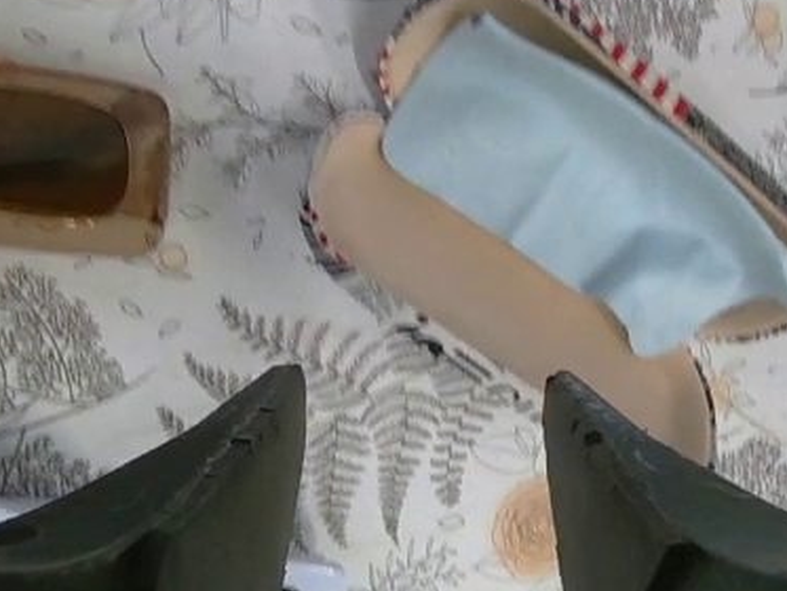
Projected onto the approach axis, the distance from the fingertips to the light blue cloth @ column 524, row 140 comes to 11 cm.
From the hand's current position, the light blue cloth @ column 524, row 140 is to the right.
